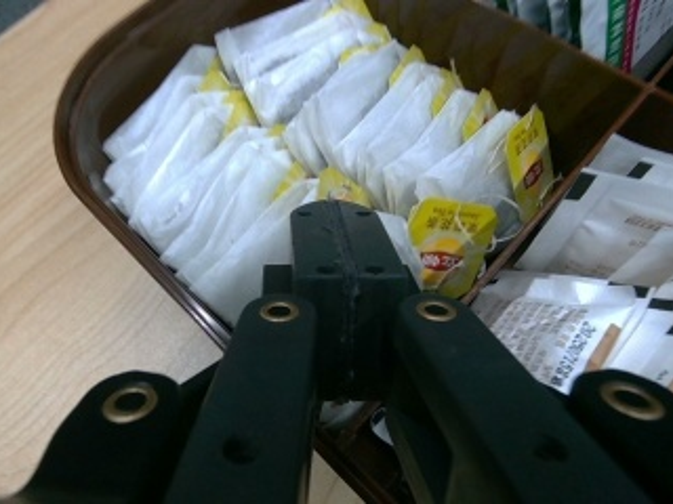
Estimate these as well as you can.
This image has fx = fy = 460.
A string stretched from the white tea bags seen at (274, 158) to the surface at (491, 19) would measure 80 millimetres.
The 3D distance between the surface at (270, 463) and the surface at (226, 118) comes to 129 millimetres.
The segment joining the surface at (425, 368) and the surface at (15, 110) has a length of 230 millimetres.
From where the picture was taken, the white tea bags seen at (274, 158) are about 148 millimetres away.
The distance from the camera to the surface at (251, 343) is 69 millimetres.
From the look of it, the surface at (15, 110) is 204 millimetres from the camera.
Given the surface at (596, 206) and the surface at (226, 118), the farther one from the lens is the surface at (226, 118).
